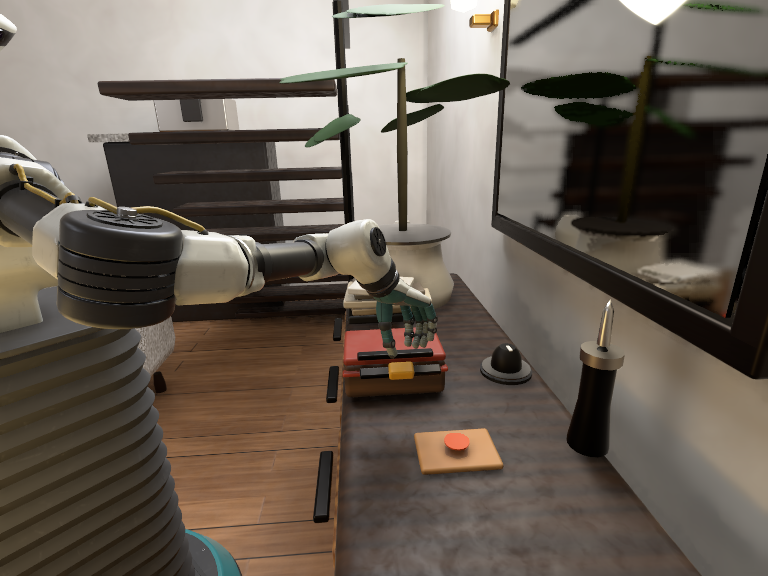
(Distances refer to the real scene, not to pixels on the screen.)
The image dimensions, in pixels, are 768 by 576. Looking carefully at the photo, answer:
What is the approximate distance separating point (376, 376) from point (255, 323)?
2.67 metres

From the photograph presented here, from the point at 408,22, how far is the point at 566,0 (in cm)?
244.8

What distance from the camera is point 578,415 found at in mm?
728

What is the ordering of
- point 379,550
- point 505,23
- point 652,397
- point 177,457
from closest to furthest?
point 379,550 → point 652,397 → point 505,23 → point 177,457

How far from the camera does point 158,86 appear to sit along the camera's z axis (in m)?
1.60

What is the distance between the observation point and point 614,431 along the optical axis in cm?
101.0

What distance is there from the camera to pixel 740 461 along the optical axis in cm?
67.1

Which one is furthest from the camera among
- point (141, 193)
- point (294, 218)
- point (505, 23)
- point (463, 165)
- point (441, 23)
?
point (294, 218)

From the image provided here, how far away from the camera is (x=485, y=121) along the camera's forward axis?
1882 mm

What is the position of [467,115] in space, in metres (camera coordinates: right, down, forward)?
(0.434, -0.897, 2.173)

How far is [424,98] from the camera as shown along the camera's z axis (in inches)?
53.69

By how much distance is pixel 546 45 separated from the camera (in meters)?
1.17

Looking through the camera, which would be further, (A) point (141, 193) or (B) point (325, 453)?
(A) point (141, 193)

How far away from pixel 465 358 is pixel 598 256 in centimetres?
39.6

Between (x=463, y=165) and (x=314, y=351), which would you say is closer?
(x=463, y=165)

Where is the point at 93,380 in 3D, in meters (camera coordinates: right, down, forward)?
(-0.498, 0.159, 0.716)

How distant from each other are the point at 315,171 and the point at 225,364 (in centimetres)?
138.1

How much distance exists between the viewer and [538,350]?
142.6 centimetres

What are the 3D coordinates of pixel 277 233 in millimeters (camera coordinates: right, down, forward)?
(-615, -315, 2411)

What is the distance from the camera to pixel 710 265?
2.151ft

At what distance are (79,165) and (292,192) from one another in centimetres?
165.7

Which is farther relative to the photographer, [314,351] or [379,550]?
[314,351]

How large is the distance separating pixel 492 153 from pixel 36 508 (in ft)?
5.90
